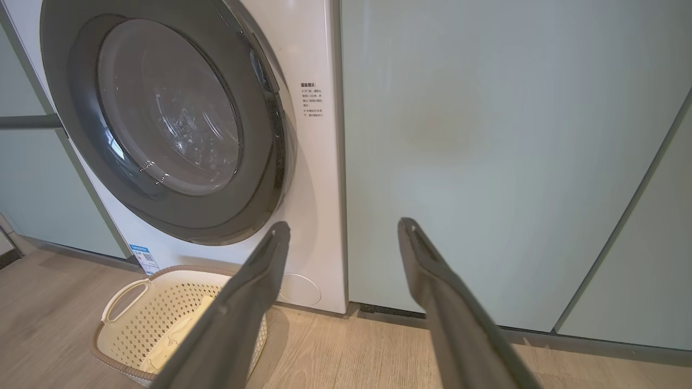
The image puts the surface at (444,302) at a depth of 68 millimeters.
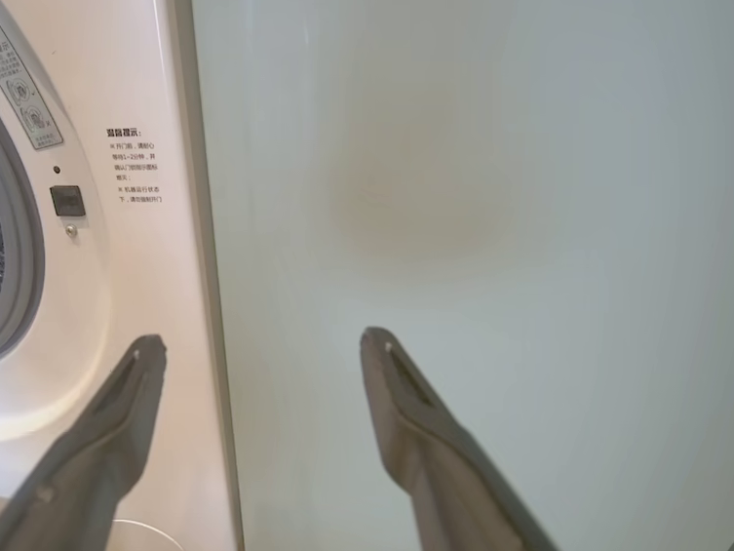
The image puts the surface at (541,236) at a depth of 304 millimeters.
